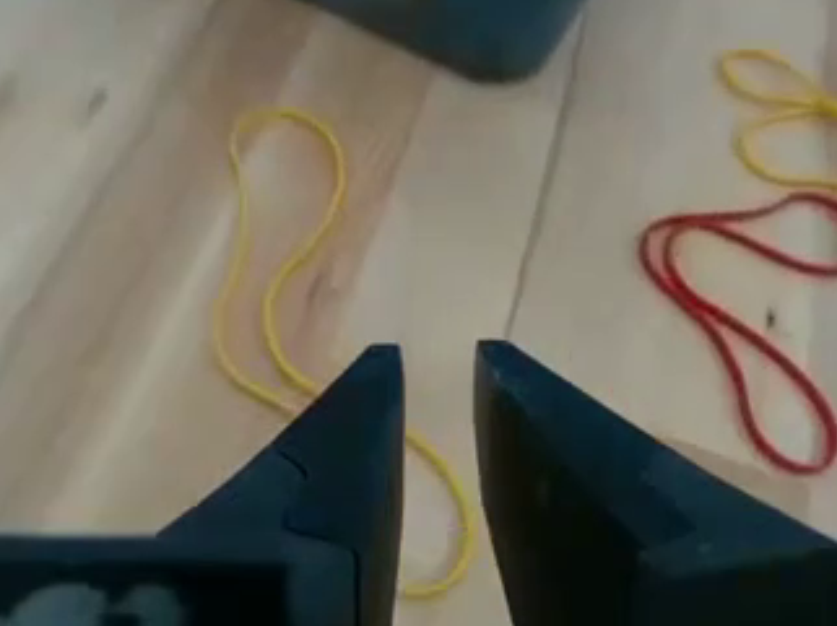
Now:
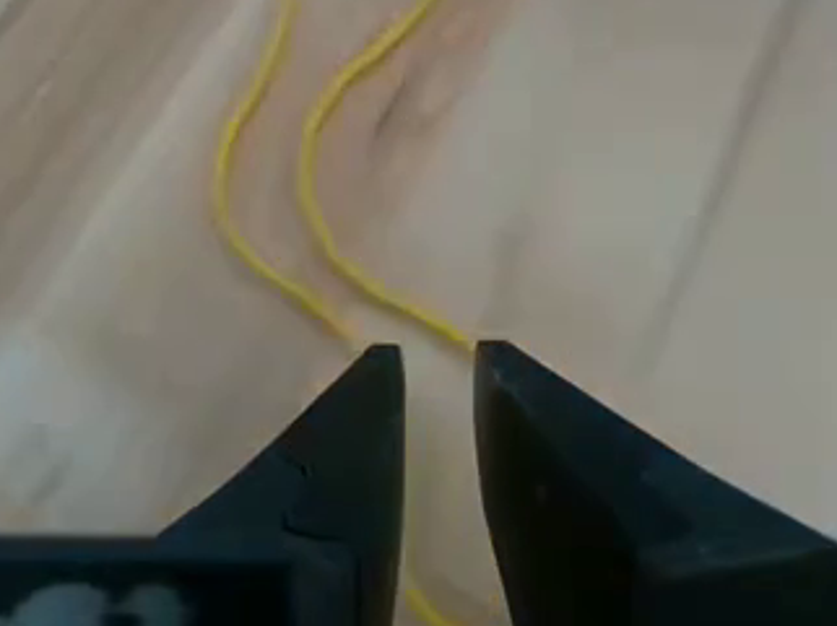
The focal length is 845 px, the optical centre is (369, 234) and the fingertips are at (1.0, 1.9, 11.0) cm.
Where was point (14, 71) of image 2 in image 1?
[78, 281]
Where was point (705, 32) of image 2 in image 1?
[496, 221]
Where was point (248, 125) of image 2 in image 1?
[230, 303]
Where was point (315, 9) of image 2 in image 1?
[261, 231]
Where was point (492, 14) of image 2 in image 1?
[368, 224]
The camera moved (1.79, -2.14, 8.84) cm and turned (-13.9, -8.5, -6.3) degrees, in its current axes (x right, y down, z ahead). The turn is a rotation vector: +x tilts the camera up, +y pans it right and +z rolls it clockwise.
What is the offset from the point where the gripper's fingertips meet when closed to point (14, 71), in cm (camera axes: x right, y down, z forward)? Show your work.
Same point in image 1: (78, 281)
Lens distortion: small
Without the rotation = (78, 281) rotated by (13.9, 8.5, 6.3) degrees = (216, 51)
Shift in x = 216 - 14 = 202 px
Pixels from centre = 216 - 369 = -153 px
Depth = (focal length × move right - pixels from centre × move ahead) / shift = (845 × 1.79 - (-153) × 8.84) / 202 = (1512.55 - (-1352.52)) / 202 = 2865.07 / 202 = 14.2 cm
Right of the camera = (x - centre x) × depth / focal length = (14 - 369) × 14.2 / 845 = -6.0 cm
Down from the camera = (y - centre y) × depth / focal length = (71 - 234) × 14.2 / 845 = -2.7 cm
From the fingertips = (right, down, depth) - fingertips = (-6.0, -2.7, 14.2) - (1.0, 1.9, 11.0) = (-7.0, -4.6, 3.2) cm
Between the fingers? no
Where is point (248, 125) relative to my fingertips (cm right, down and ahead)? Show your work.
Same point in image 1: (230, 303)
Lens distortion: small
Without the rotation = (230, 303) rotated by (13.9, 8.5, 6.3) degrees = (361, 88)
Shift in x = 361 - 248 = 113 px
Pixels from centre = 361 - 369 = -8 px
Depth = (focal length × move right - pixels from centre × move ahead) / shift = (845 × 1.79 - (-8) × 8.84) / 113 = (1512.55 - (-70.72)) / 113 = 1583.27 / 113 = 14.0 cm
Right of the camera = (x - centre x) × depth / focal length = (248 - 369) × 14.0 / 845 = -2.0 cm
Down from the camera = (y - centre y) × depth / focal length = (125 - 234) × 14.0 / 845 = -1.8 cm
From the fingertips = (right, down, depth) - fingertips = (-2.0, -1.8, 14.0) - (1.0, 1.9, 11.0) = (-3.0, -3.7, 3.0) cm
Between the fingers? no
